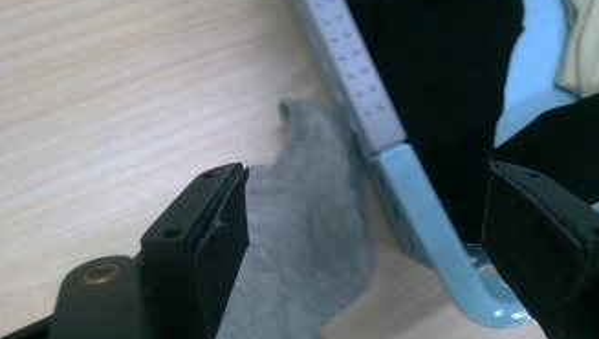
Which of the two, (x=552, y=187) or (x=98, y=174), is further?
(x=98, y=174)

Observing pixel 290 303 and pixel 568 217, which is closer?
pixel 568 217

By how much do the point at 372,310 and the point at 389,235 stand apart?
0.125ft

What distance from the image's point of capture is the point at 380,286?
0.198 meters

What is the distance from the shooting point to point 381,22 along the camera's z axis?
188 mm

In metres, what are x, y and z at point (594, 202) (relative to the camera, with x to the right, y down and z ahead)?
(0.127, 0.014, 0.162)

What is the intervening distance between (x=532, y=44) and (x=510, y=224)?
0.573 ft

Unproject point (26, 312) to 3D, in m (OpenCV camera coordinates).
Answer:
(-0.118, 0.062, 0.181)

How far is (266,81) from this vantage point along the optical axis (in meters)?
0.199

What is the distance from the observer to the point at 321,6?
0.390 feet

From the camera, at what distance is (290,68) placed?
7.89 inches

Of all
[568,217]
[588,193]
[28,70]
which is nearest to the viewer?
[568,217]

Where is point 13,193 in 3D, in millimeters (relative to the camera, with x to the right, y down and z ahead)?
(-125, 10, 183)

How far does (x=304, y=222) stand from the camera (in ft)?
0.612

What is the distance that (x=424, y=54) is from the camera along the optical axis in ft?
0.636

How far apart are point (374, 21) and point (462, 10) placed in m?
0.049

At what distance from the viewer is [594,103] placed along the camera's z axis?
0.656ft

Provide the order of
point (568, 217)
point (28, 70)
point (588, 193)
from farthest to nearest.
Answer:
point (28, 70) > point (588, 193) > point (568, 217)

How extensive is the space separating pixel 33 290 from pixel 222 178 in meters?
0.143

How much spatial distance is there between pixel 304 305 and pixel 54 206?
0.121 m

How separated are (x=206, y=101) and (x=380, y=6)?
0.096m

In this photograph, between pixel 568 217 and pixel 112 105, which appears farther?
pixel 112 105

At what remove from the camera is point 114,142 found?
0.189m
